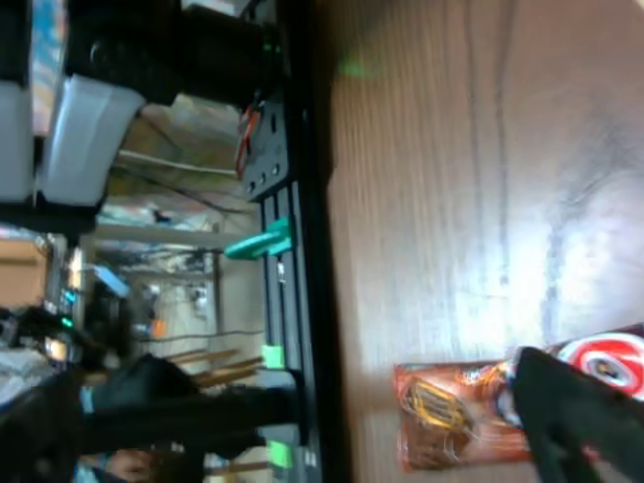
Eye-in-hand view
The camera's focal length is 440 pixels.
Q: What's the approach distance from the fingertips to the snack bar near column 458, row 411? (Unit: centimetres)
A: Around 7.5cm.
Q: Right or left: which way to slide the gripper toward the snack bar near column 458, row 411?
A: Right.
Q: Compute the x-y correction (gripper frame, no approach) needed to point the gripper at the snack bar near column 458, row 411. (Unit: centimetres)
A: Right: 7.8cm, down: 8.1cm.
